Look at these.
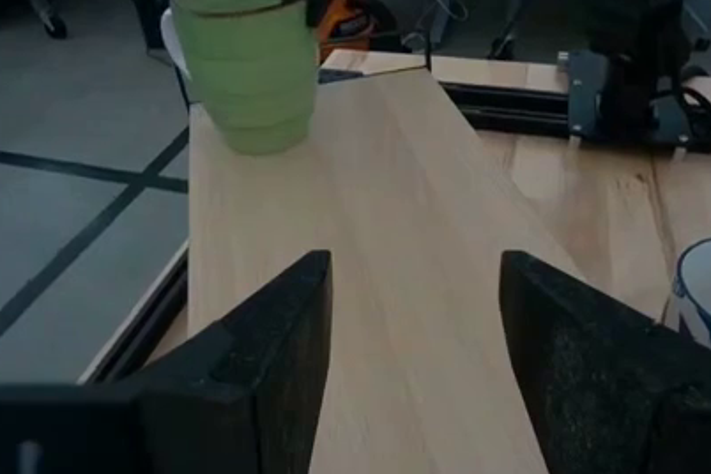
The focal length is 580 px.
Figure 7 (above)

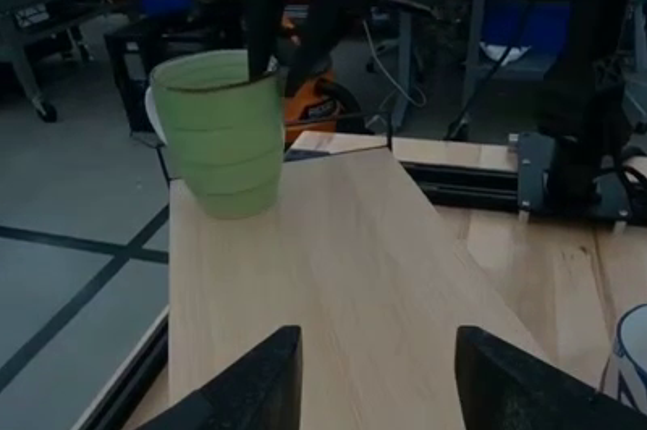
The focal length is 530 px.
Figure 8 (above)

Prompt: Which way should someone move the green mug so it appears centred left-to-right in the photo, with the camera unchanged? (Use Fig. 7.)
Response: right

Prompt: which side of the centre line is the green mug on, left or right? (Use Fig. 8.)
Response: left

